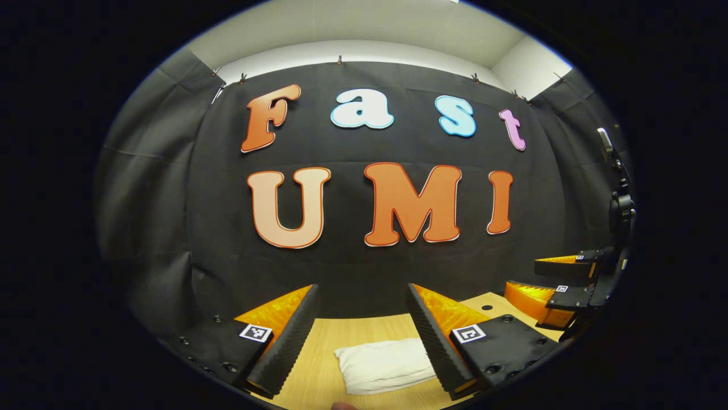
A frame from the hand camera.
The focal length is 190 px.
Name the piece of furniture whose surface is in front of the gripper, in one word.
Table
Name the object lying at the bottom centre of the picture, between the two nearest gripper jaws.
It is a folded piece of white cloth.
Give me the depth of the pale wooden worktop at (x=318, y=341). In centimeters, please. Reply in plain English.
That's 47.1 cm.
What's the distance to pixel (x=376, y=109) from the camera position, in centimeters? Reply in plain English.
It's 56.0 cm away.
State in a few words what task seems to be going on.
Handling a folded cloth
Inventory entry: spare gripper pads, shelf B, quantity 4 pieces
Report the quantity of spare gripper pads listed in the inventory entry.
The entry lists 4 pieces.
